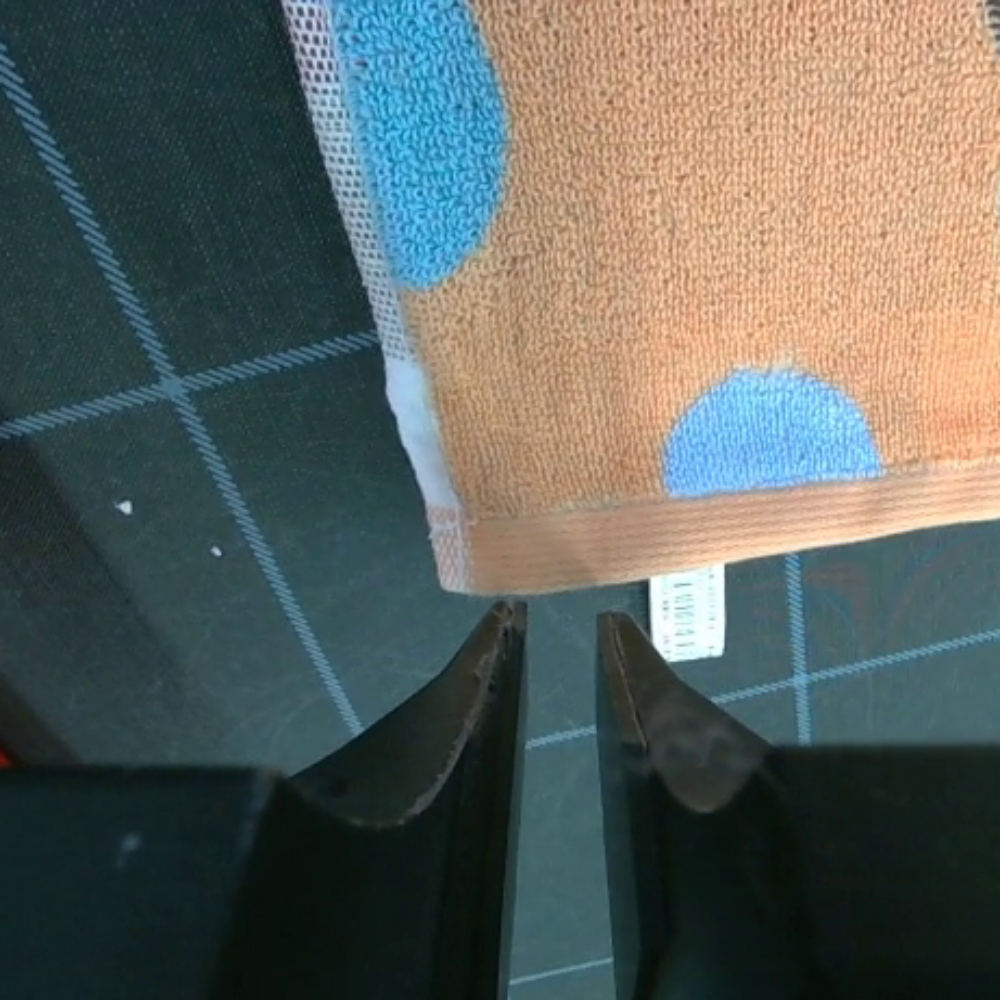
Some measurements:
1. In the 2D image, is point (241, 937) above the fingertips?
No.
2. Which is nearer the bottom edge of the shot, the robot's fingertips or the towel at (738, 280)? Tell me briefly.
The robot's fingertips are closer to the bottom edge than the towel at (738, 280).
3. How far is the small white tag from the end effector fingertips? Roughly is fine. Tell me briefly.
40 millimeters.
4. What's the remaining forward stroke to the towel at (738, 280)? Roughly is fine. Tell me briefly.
That'd be 38 millimeters.
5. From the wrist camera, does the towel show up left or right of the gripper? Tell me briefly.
The towel? right.
